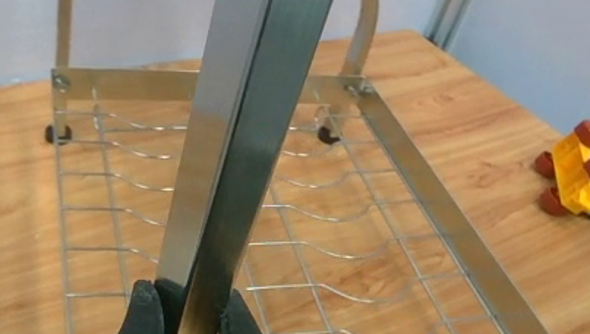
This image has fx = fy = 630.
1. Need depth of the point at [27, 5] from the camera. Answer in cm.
54.7 centimeters
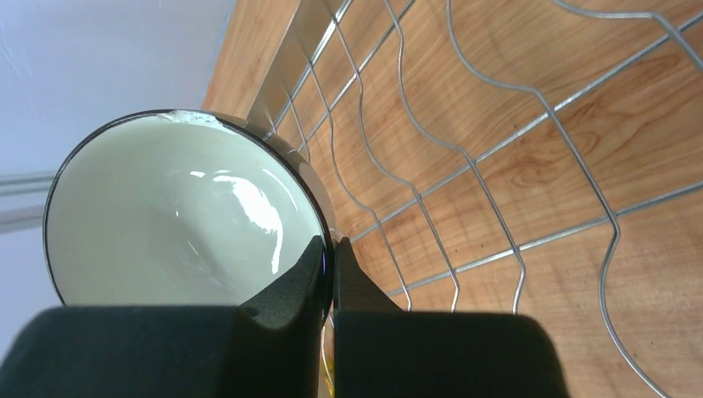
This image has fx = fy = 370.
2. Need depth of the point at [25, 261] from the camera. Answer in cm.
63.9 centimeters
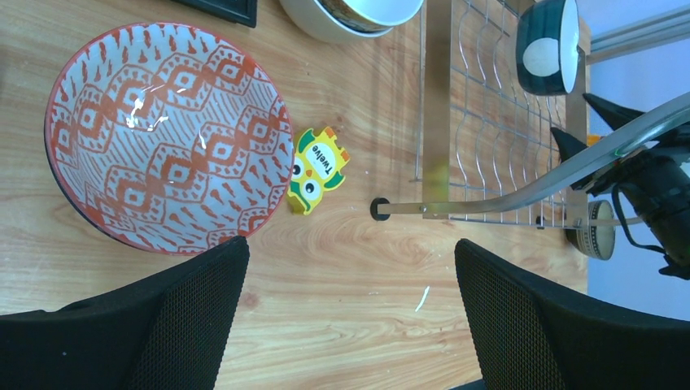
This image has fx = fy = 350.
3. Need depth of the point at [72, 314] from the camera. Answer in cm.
6.1 centimeters
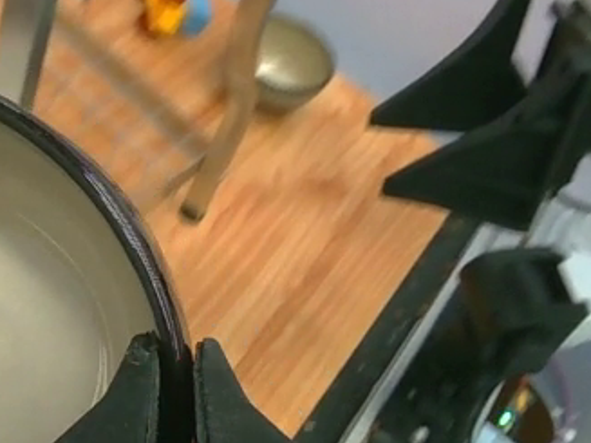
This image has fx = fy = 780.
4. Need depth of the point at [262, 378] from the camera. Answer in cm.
62.9 centimeters
